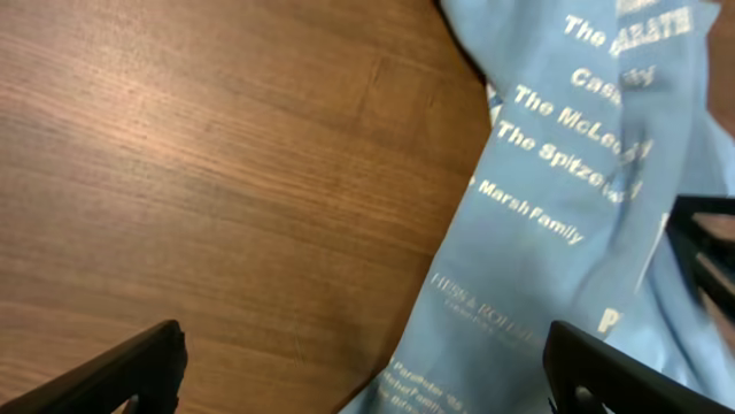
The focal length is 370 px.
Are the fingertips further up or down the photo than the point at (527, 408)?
up
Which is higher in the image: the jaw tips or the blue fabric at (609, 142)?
the blue fabric at (609, 142)
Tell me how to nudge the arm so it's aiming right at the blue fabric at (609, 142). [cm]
12.2 centimeters to the right; 2.0 centimeters up
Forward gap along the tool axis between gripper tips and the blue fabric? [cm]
11.2 centimeters
